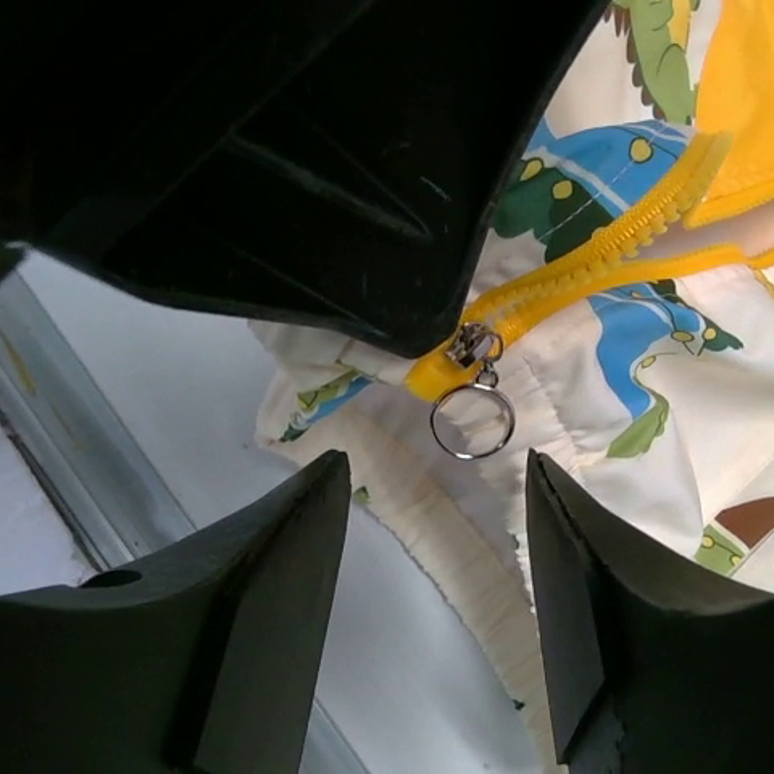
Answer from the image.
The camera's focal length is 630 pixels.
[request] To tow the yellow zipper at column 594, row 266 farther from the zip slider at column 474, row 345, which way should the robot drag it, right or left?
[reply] Right.
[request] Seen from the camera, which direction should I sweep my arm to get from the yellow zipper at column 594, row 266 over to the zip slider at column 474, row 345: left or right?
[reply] Left.
